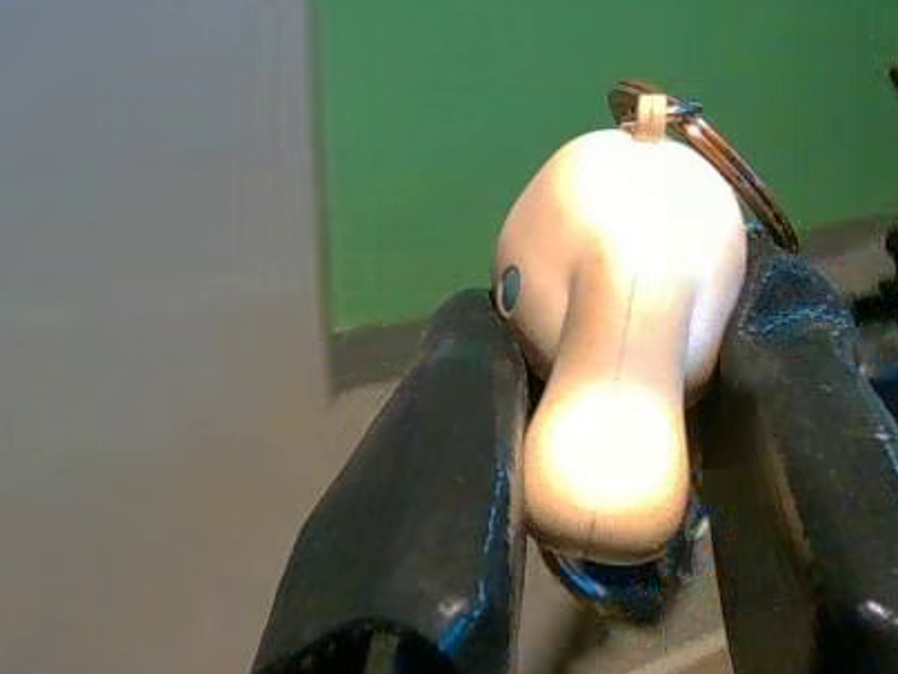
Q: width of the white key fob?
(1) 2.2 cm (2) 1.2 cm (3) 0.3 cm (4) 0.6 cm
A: 1
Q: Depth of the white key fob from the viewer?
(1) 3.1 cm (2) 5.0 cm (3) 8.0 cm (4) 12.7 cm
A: 3
